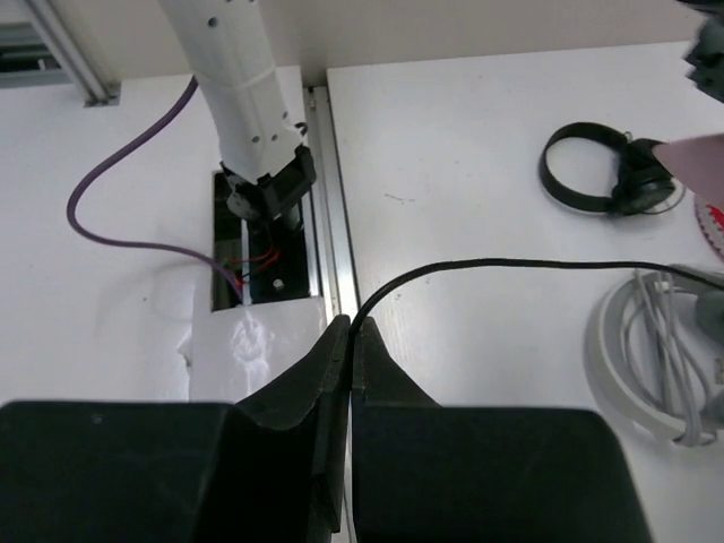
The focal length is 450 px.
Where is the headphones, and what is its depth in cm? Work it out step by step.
Position in the image: (645, 186)
Edges: (543, 154), (673, 191)
Apparent span = sqrt((673 - 543)^2 + (191 - 154)^2) = 135 px
Actual span: about 16.8 cm
Depth = focal length * actual span / apparent span = 450 * 16.8 / 135 = 56.0 cm
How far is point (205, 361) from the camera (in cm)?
47.6
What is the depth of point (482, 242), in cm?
55.8
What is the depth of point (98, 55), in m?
0.624
